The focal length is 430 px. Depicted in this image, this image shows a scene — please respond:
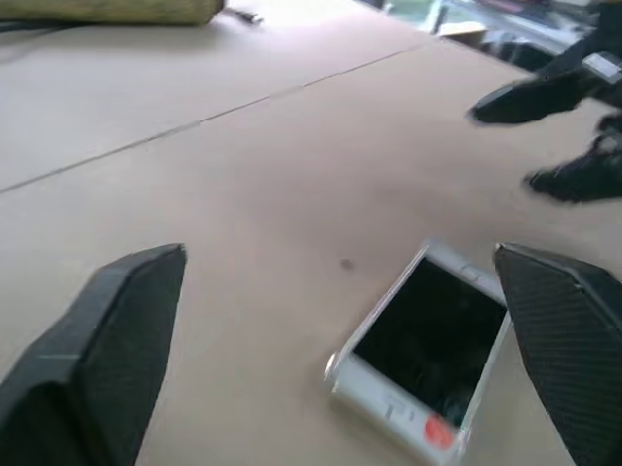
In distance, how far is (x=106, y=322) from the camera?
0.063 metres

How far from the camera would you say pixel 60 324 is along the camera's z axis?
0.206ft

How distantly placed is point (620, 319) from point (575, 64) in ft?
0.787

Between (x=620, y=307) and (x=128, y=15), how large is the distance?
1.359 ft

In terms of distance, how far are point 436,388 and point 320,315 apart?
58 mm

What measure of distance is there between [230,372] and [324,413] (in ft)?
0.127

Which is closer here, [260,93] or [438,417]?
[438,417]

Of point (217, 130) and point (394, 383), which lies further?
point (217, 130)

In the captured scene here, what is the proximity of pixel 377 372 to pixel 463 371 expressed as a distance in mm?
40

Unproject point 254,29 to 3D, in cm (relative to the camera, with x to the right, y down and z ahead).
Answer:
(-6.4, -23.0, 48.5)

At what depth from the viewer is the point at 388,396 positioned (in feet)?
0.552

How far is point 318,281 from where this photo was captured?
0.695ft

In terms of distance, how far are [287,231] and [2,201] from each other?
14.3cm

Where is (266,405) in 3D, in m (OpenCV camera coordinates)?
(-0.016, 0.063, 0.154)

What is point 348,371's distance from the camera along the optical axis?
173mm

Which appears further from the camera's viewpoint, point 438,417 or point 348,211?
point 348,211

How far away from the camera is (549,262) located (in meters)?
0.081

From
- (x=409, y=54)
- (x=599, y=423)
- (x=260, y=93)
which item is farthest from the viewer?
(x=409, y=54)

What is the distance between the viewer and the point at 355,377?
0.172 meters

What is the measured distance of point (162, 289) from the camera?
0.084 metres

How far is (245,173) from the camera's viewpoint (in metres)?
0.272

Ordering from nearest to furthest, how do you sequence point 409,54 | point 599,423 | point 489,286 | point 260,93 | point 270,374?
point 599,423, point 270,374, point 489,286, point 260,93, point 409,54

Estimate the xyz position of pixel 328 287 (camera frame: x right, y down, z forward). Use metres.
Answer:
(0.009, 0.027, 0.210)
